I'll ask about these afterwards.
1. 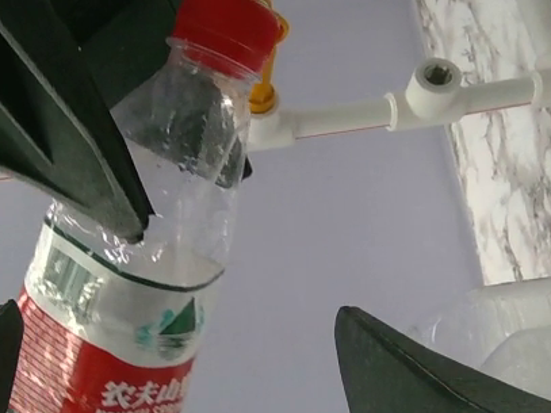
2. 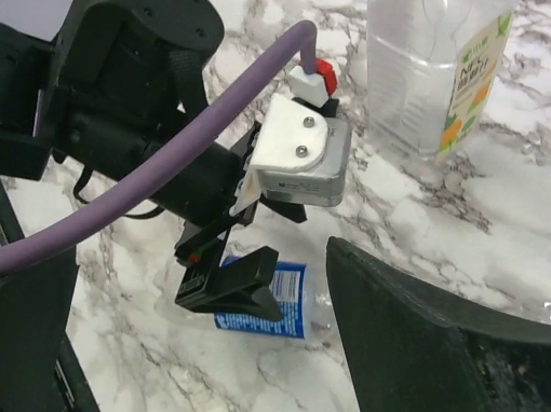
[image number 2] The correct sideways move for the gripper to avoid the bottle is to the left.
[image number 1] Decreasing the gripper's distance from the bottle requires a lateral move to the left.
